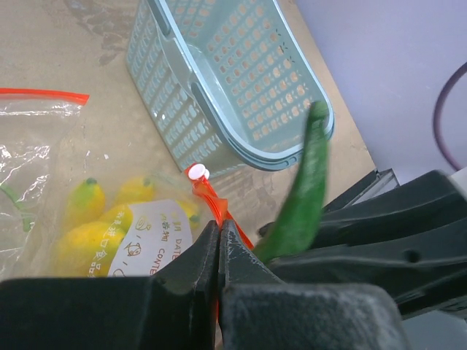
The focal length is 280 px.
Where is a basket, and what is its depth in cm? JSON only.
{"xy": [228, 85], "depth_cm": 50.5}
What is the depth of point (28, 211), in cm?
31.2
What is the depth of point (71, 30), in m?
0.397
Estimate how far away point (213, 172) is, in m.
0.379
